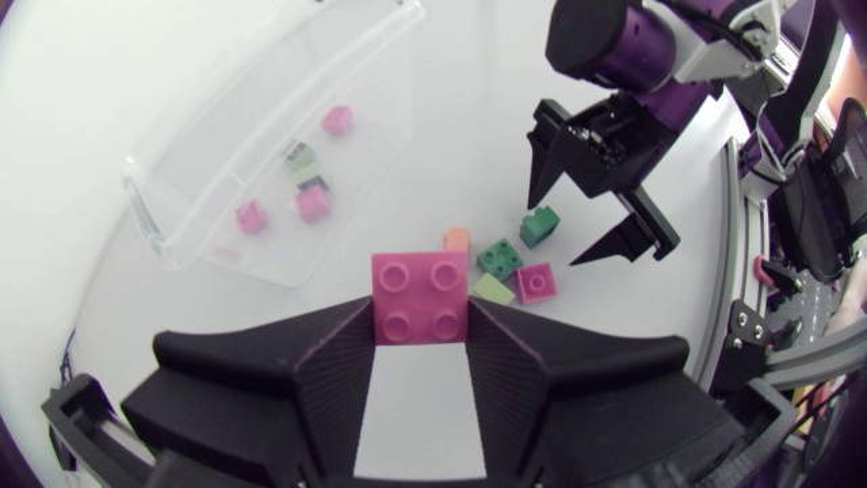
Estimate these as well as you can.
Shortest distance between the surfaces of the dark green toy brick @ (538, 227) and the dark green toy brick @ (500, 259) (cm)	1.6
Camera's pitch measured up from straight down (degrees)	22
